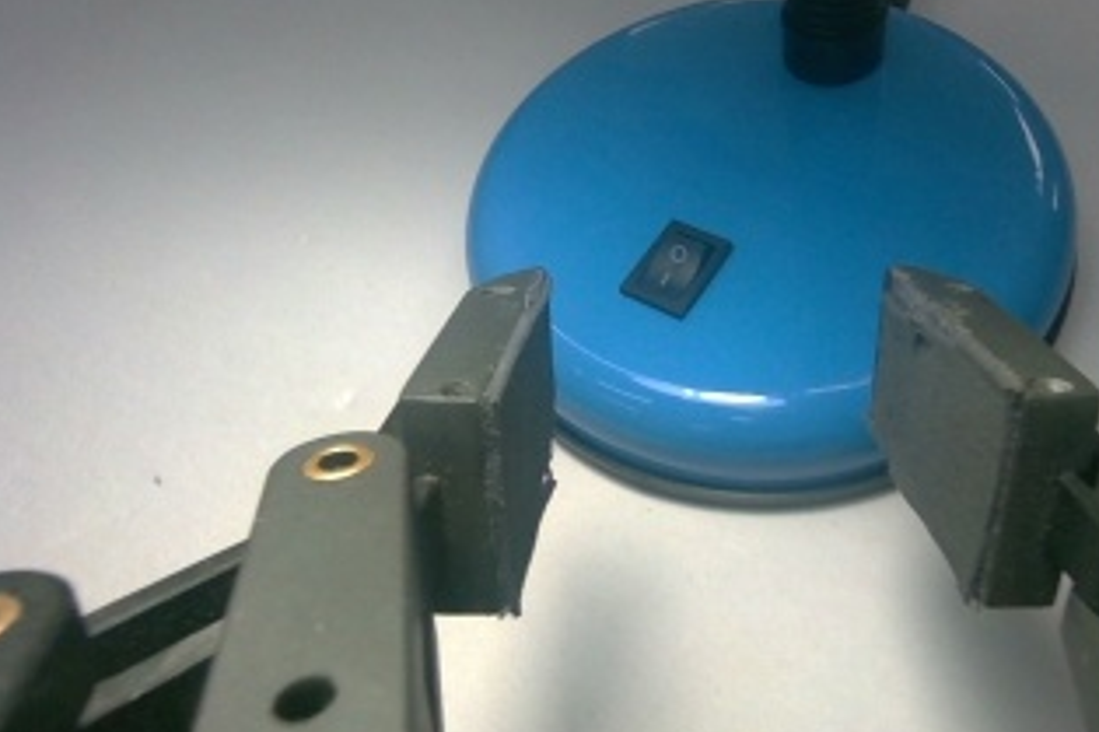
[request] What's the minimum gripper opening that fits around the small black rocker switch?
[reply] 14 millimeters
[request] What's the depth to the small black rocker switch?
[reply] 157 millimeters
